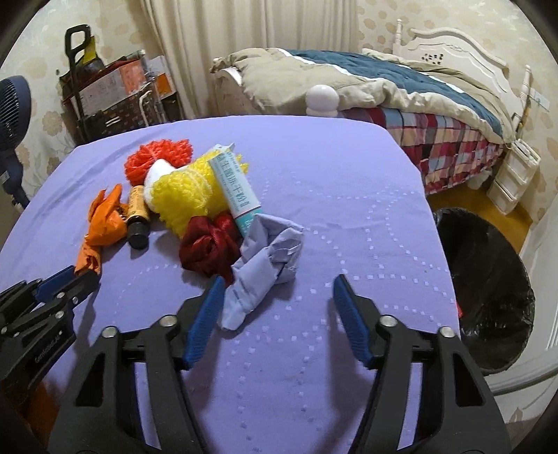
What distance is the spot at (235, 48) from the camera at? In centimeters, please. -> Roughly 135.3 centimeters from the viewpoint.
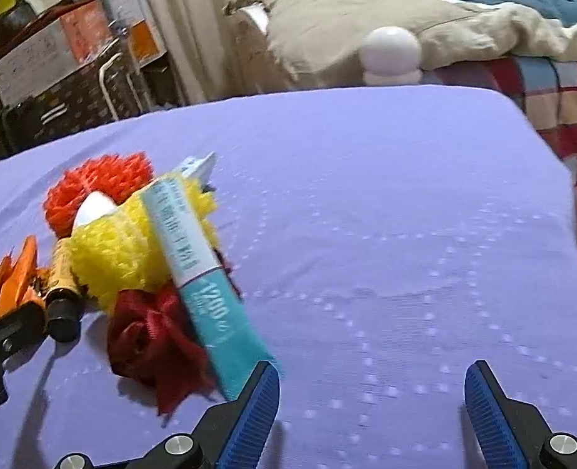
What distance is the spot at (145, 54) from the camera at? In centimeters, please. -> Roughly 154.6 centimeters from the viewpoint.
